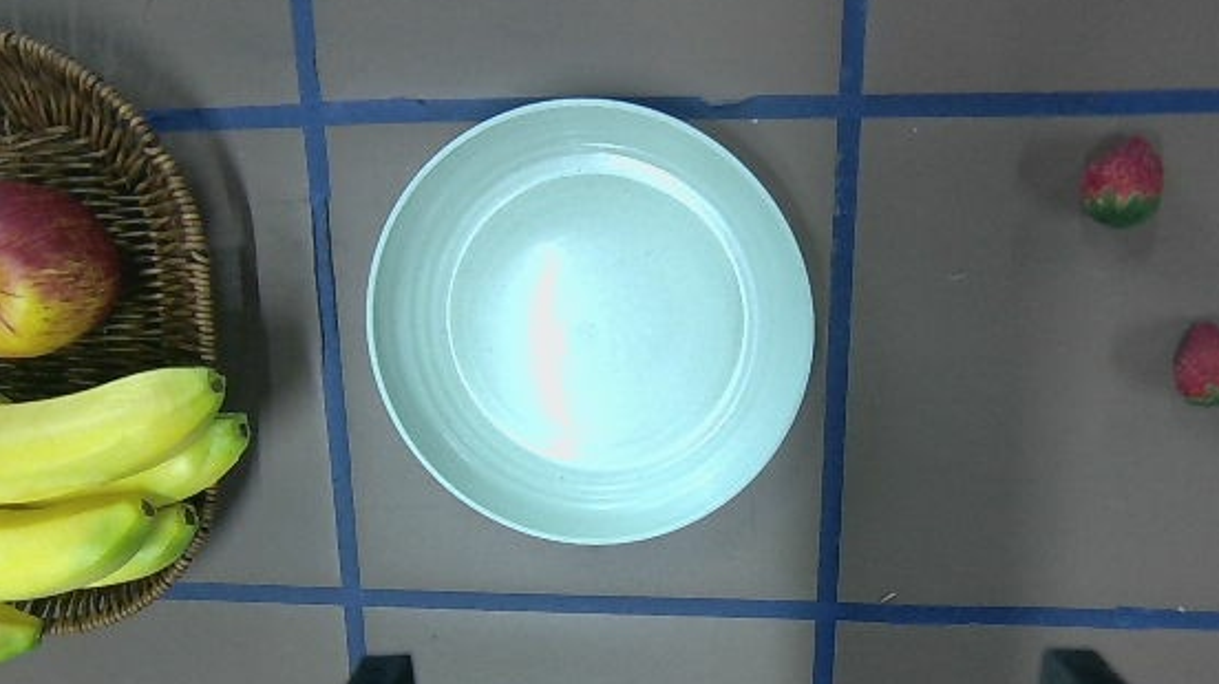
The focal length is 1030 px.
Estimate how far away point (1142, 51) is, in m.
0.429
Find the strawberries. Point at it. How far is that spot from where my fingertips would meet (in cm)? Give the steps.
Where the fingertips would meet: pixel (726, 673), depth ≈ 15.9 cm
Strawberries: pixel (1213, 360), depth ≈ 43.7 cm
Forward = object depth - fingertip depth = 43.7 - 15.9 = 27.8 cm
Right of the fingertips ≈ 22.6 cm
Down from the fingertips ≈ -6.5 cm
Straight-line distance = √(forward² + right² + down²) = √(27.8² + 22.6² + (-6.5)²) = 36.4 cm
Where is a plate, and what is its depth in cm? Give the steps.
Location: (592, 318)
Edges: (367, 322), (813, 322)
Span in pixels = 813 - 367 = 446 px
Real span ≈ 19.8 cm
Distance from the camera = focal length × real span / span in pixels = 1030 × 19.8 / 446 = 45.7 cm
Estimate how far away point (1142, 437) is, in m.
0.471
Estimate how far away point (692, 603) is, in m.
0.511
